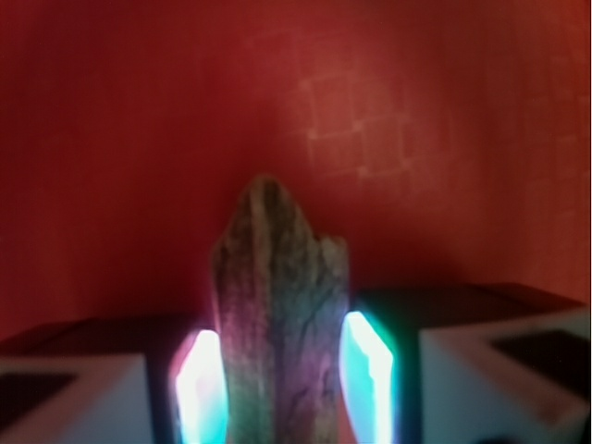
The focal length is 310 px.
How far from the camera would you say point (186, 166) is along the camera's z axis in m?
0.069

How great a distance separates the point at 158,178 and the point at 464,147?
72 millimetres

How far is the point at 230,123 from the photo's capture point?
6.7 centimetres

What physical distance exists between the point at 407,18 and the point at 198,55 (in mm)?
46

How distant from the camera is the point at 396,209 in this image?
0.243 ft

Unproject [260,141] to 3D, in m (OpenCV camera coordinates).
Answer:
(-0.005, -0.019, 0.069)

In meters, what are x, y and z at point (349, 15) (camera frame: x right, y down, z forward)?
(0.014, -0.045, 0.062)

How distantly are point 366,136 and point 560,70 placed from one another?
53 millimetres

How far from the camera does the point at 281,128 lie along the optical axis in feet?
0.223

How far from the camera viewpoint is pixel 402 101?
0.221 ft

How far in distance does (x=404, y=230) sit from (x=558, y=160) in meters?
0.045

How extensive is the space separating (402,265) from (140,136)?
0.231 feet

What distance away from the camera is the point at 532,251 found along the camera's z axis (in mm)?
78

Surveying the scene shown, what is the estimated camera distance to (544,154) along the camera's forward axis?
72 millimetres

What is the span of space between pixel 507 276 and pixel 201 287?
0.082 m

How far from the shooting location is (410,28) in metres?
0.063

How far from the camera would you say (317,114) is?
67 mm

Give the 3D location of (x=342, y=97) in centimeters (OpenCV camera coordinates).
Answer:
(1.4, -2.9, 6.7)
